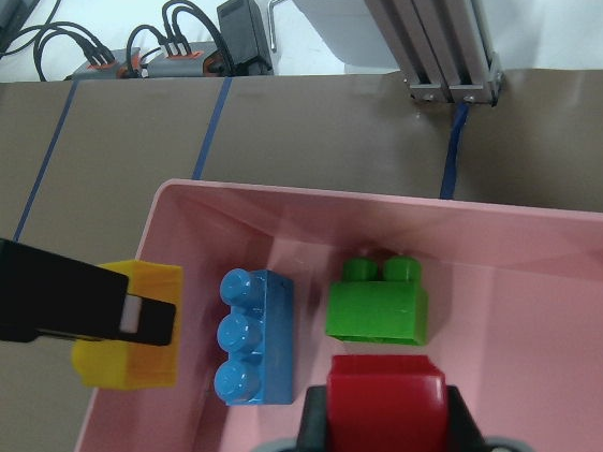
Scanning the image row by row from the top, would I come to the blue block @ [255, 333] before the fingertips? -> yes
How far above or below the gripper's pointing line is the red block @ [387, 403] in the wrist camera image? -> 0.017 m up
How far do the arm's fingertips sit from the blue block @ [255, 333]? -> 0.199 m
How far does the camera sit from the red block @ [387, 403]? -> 0.132 m
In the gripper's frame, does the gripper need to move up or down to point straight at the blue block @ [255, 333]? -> down
